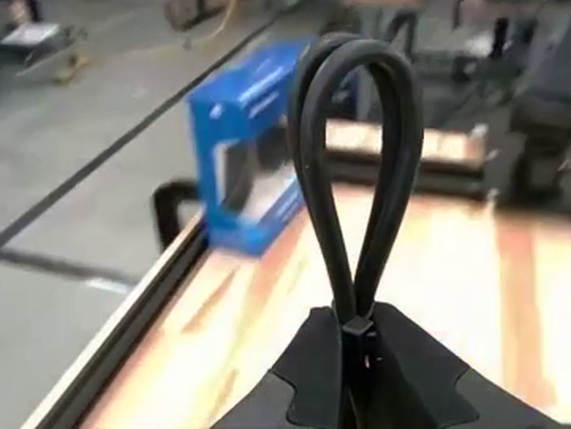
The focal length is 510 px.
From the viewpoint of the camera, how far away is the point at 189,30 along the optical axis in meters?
4.16

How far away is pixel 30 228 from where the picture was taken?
6.682ft

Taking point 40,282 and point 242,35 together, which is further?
point 242,35

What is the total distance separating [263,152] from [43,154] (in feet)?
7.67

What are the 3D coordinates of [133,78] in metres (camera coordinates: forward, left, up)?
(3.367, 0.973, 0.870)

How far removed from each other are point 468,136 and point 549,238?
252 mm

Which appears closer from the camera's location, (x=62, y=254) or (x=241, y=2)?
(x=62, y=254)

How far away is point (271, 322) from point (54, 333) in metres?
1.31

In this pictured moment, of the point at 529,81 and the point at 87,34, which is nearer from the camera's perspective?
the point at 529,81

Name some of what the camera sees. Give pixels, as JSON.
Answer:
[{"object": "black cable", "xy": [348, 159]}]

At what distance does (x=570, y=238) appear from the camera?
0.57 m

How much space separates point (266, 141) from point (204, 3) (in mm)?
3931

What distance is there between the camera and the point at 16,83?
3.37 metres

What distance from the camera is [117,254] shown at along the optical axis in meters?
1.88

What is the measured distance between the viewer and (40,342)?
154.3cm

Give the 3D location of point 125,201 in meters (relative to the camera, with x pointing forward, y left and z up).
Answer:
(2.173, 0.668, 0.051)

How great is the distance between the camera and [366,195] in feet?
2.18

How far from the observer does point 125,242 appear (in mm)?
1932
